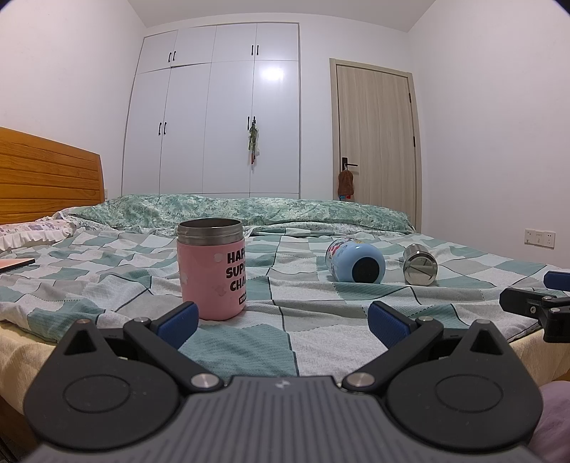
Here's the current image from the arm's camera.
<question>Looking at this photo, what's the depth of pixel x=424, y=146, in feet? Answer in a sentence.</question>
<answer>In this image, the depth of pixel x=424, y=146 is roughly 7.6 ft.</answer>
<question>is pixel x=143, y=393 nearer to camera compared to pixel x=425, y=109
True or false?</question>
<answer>True</answer>
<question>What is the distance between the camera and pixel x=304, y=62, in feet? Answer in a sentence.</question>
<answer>The image puts pixel x=304, y=62 at a depth of 7.2 ft.</answer>
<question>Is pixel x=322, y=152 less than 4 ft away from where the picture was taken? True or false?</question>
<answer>False</answer>
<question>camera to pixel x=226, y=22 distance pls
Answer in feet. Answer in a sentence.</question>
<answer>The depth of pixel x=226, y=22 is 6.9 ft.</answer>
